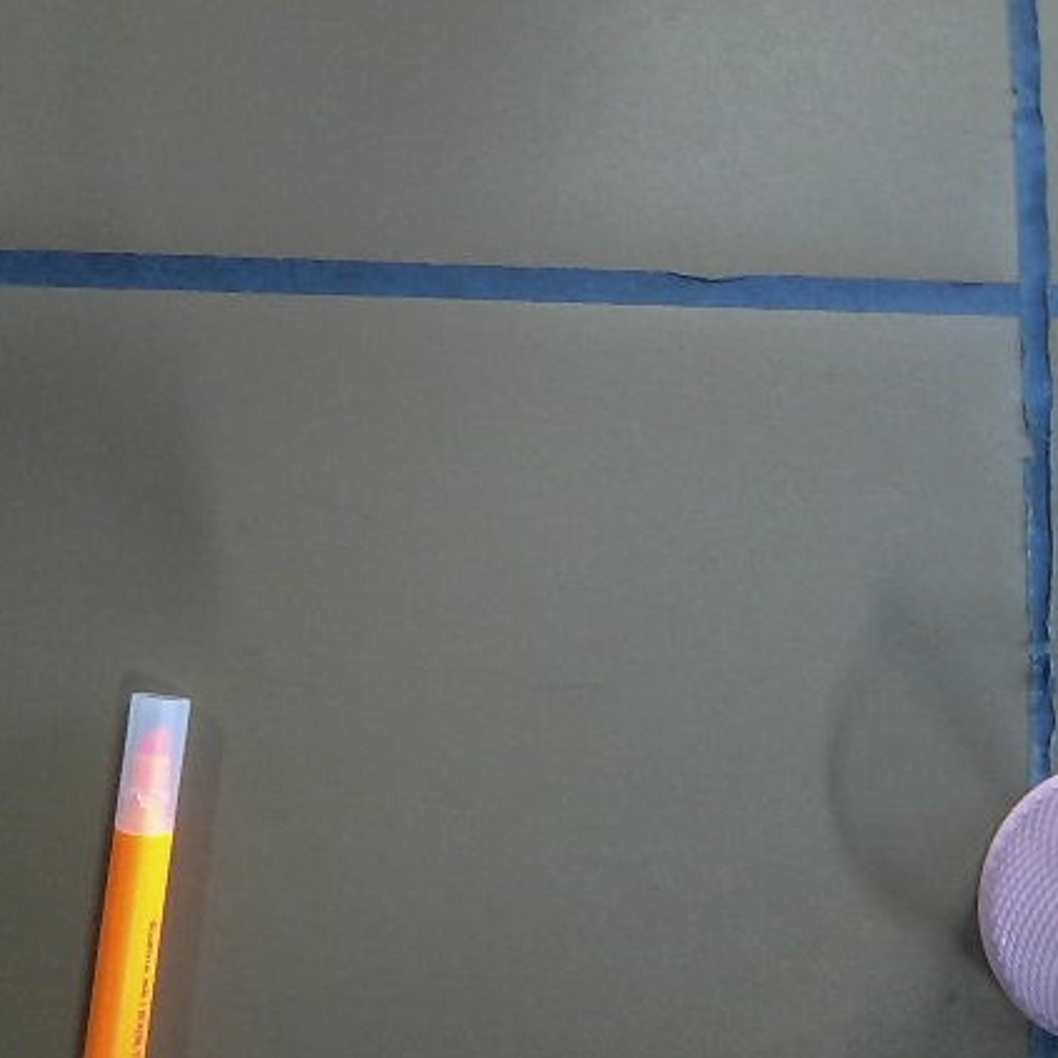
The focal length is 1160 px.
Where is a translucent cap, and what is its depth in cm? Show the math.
Position in the image: (158, 719)
Edges: (143, 835), (161, 696)
Apparent size = √((161 − 143)² + (835 − 696)²) = 140 px
Actual size ≈ 3.7 cm
Depth = focal length × actual size / apparent size = 1160 × 3.7 / 140 = 30.7 cm
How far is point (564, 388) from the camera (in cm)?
33.3
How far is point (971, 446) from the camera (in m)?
0.344
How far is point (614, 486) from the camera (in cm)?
33.3
